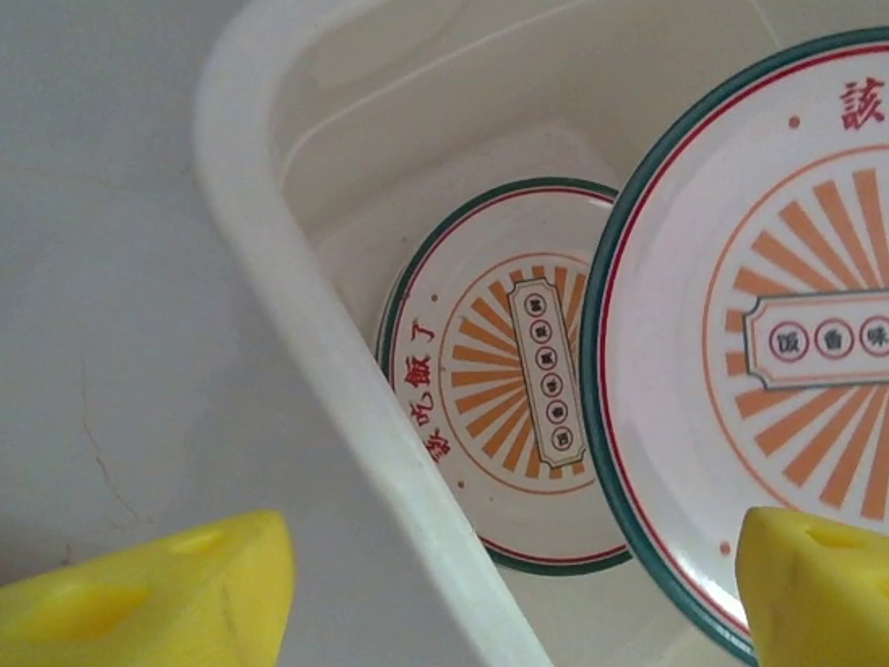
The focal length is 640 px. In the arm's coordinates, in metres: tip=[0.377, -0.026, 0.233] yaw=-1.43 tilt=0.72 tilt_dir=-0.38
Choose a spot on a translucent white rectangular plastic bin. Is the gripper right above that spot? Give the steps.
Translucent white rectangular plastic bin: at (458, 57)
Going straight down, the gripper lands at: (439, 507)
Gap right in the image ≈ 0.022 m
Gap up in the image ≈ 0.131 m
Image right, in the arm's axes = (cos(yaw), sin(yaw)) = (cos(-1.43), sin(-1.43)) = (0.140, -0.990)
Image up, in the arm's axes = (-sin(yaw), cos(yaw)) = (0.990, 0.140)
Move = gap right * image right + gap up * image up = 0.022 * (0.140, -0.990) + 0.131 * (0.990, 0.140) = (0.133, -0.003) m
Goal = tip + move = (0.377, -0.026) + (0.133, -0.003) = (0.510, -0.029) m
Distance to move = sqrt(0.133^2 + (-0.003)^2) = 0.133 m
Lined up (within 0.02 m)? 0.133 >= 0.02, so no
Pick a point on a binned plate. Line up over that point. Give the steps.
Binned plate: at (479, 328)
Going straight down, the gripper lands at: (439, 507)
Gap right in the image ≈ 0.061 m
Gap up in the image ≈ 0.055 m
Image right, in the arm's axes = (cos(yaw), sin(yaw)) = (cos(-1.43), sin(-1.43)) = (0.140, -0.990)
Image up, in the arm's axes = (-sin(yaw), cos(yaw)) = (0.990, 0.140)
Move = gap right * image right + gap up * image up = 0.061 * (0.140, -0.990) + 0.055 * (0.990, 0.140) = (0.063, -0.053) m
Goal = tip + move = (0.377, -0.026) + (0.063, -0.053) = (0.440, -0.079) m
Distance to move = sqrt(0.063^2 + (-0.053)^2) = 0.082 m
Lined up before the move (within 0.02 m)? 0.082 >= 0.02, so no
